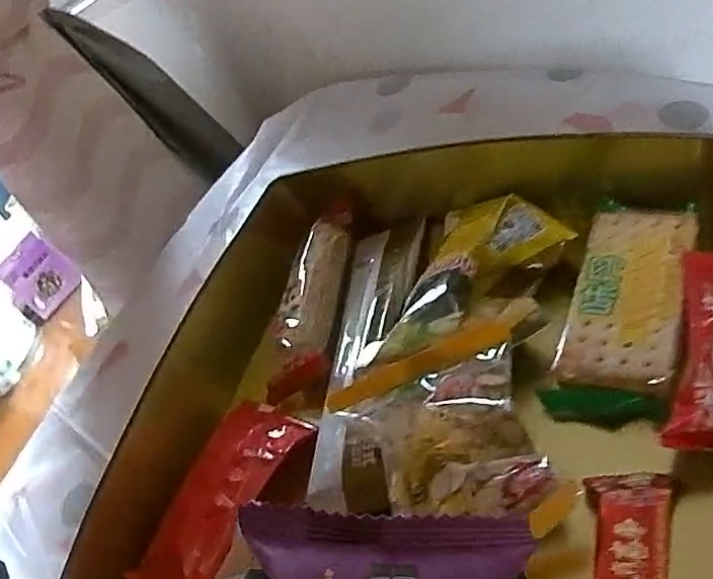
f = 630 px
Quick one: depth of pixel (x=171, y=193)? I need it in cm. 53.4 centimetres.
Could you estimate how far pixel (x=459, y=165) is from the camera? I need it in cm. 30.8 centimetres, roughly.
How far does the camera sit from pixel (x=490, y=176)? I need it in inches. Approximately 12.0 inches.
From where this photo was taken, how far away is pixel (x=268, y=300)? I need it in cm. That's 35.2 centimetres.
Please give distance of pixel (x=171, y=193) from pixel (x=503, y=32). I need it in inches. Just about 12.1 inches.
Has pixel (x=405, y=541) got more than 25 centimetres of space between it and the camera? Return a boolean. False
